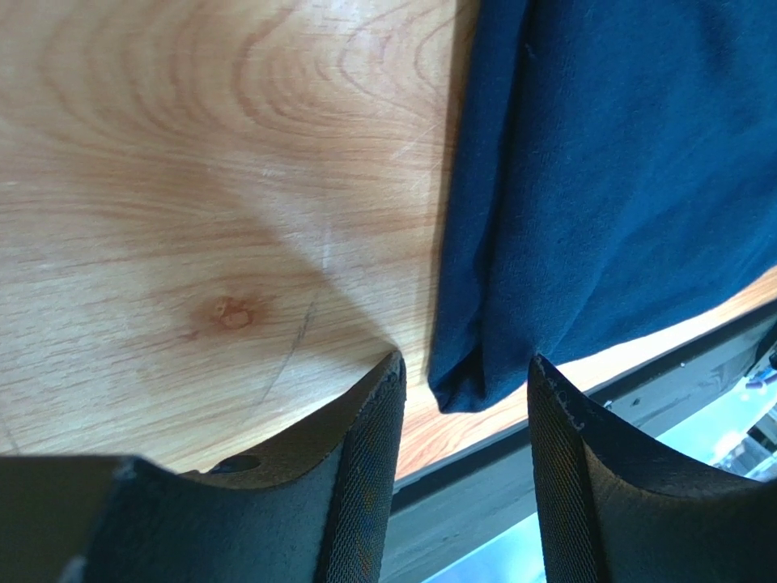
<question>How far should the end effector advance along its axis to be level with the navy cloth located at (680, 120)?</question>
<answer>0.043 m</answer>
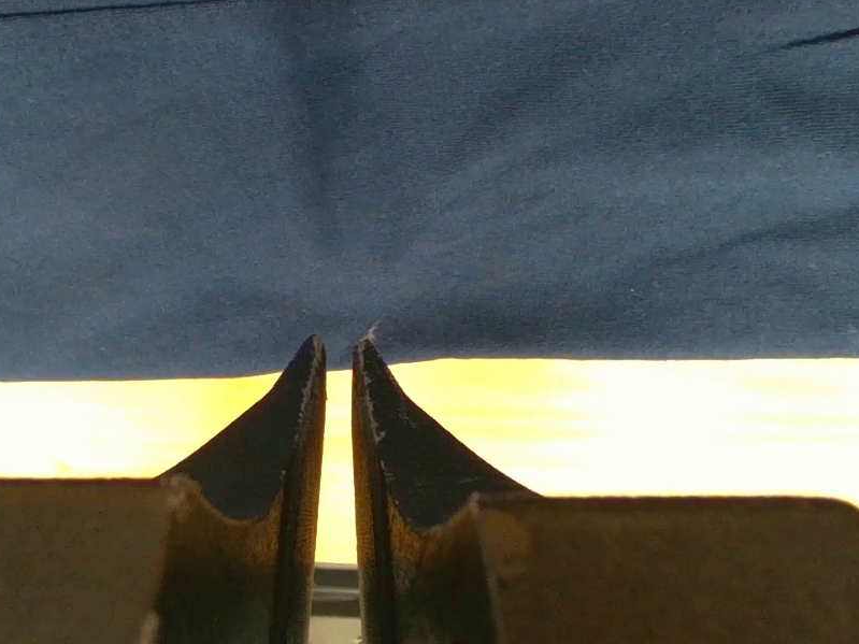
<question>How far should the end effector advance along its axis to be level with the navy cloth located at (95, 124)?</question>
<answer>0.034 m</answer>
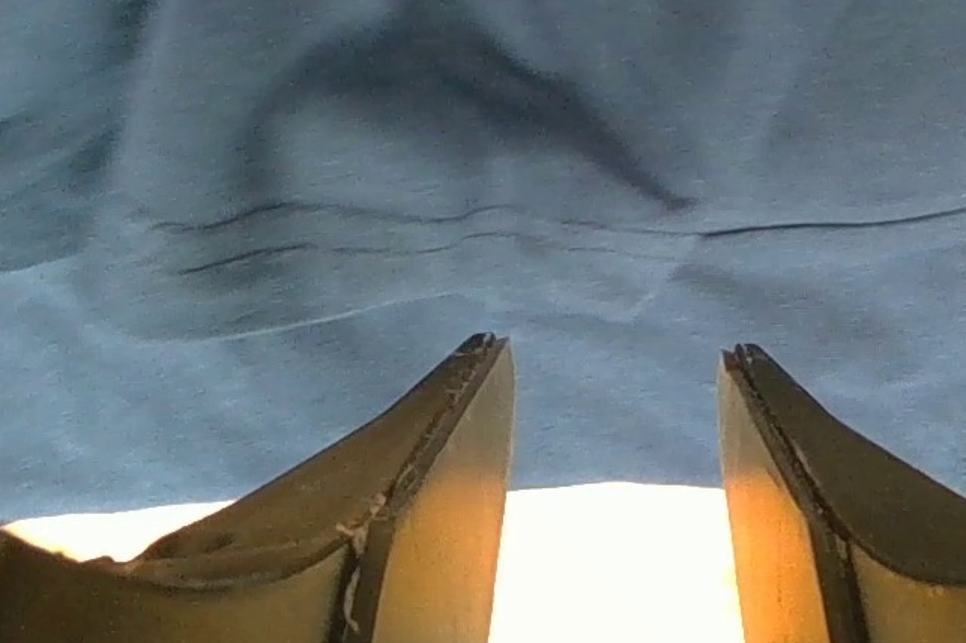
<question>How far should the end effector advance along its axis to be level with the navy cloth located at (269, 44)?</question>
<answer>0.013 m</answer>
